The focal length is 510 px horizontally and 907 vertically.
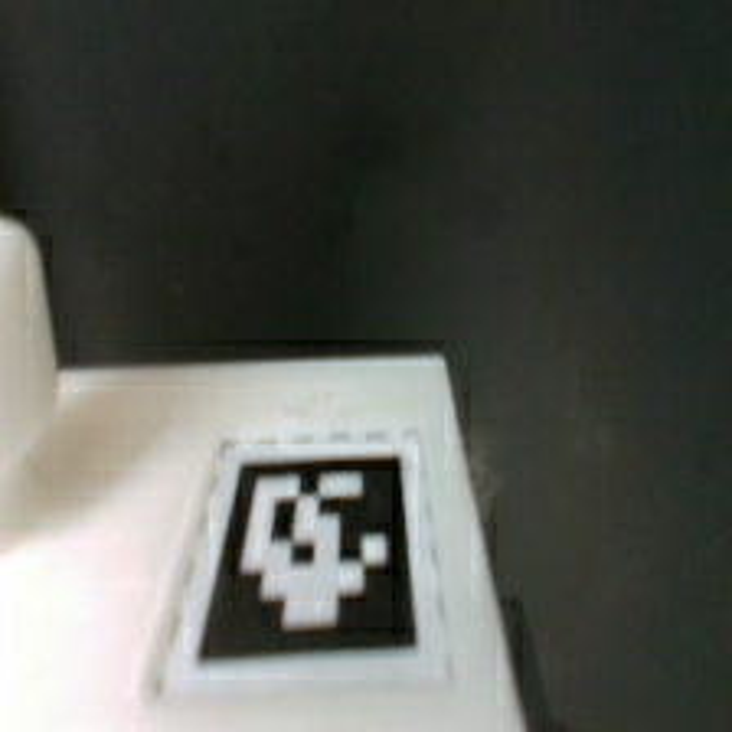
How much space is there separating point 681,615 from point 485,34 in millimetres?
107

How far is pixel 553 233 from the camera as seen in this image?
4.71 inches

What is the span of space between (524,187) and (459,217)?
0.015 m

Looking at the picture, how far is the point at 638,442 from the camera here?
13.2cm

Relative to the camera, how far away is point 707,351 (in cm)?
12.6

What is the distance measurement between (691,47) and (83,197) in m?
0.135

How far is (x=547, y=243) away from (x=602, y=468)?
0.129 ft

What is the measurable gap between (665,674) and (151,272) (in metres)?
0.153

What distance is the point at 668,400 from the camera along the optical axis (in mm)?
130

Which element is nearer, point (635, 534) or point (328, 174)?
point (328, 174)

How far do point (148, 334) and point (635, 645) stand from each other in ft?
0.460

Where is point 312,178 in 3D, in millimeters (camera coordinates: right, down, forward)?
(-13, -23, 117)

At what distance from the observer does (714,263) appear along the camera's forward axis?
0.121 metres

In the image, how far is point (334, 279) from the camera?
0.401ft

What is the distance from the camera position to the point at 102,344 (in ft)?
0.416

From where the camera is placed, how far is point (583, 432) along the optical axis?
0.132m

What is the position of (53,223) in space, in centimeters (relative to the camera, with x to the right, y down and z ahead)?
(-7.3, -1.8, 12.0)

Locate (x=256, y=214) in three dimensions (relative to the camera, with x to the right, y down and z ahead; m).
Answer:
(-0.026, -0.019, 0.119)

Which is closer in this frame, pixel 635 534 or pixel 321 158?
pixel 321 158

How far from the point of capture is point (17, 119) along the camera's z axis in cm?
11.4
